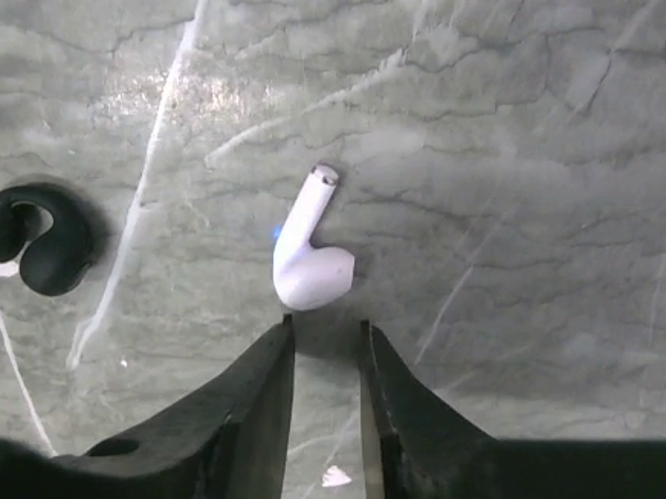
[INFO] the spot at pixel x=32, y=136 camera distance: 5.2 inches
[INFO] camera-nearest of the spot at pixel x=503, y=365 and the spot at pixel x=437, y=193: the spot at pixel x=437, y=193
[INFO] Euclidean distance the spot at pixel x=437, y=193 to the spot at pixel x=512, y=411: 2.6 inches
